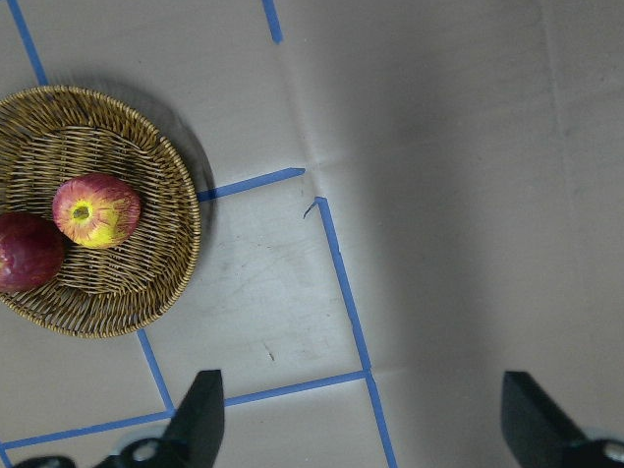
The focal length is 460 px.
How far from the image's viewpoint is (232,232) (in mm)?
486

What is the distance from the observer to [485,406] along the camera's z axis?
1.719ft

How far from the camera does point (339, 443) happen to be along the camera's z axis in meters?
0.552

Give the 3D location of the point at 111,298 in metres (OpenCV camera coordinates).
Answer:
(-0.223, 0.072, 0.515)

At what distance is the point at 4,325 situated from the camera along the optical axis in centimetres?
53.6

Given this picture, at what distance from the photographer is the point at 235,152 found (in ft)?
1.514

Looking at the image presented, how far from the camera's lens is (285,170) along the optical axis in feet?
1.518

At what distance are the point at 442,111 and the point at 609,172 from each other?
176 mm

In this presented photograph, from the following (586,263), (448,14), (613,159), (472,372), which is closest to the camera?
(448,14)

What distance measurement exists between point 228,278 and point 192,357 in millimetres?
109

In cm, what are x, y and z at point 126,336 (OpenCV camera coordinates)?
(-21.3, 11.8, 53.0)

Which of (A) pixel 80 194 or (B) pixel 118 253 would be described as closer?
(A) pixel 80 194

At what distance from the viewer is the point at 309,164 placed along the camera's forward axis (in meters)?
0.459

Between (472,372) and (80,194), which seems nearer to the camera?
(80,194)

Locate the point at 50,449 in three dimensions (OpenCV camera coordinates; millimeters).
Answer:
(-331, 273, 584)

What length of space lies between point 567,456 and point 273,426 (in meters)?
0.497

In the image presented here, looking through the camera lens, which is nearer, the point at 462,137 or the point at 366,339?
the point at 462,137

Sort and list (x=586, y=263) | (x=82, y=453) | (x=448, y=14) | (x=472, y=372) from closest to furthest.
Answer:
(x=448, y=14), (x=586, y=263), (x=472, y=372), (x=82, y=453)

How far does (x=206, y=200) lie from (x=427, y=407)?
0.343 m

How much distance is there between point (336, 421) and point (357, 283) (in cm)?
17.7

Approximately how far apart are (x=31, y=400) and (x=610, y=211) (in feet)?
2.258

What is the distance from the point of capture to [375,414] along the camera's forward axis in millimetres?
537

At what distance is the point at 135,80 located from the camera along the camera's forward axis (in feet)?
1.468
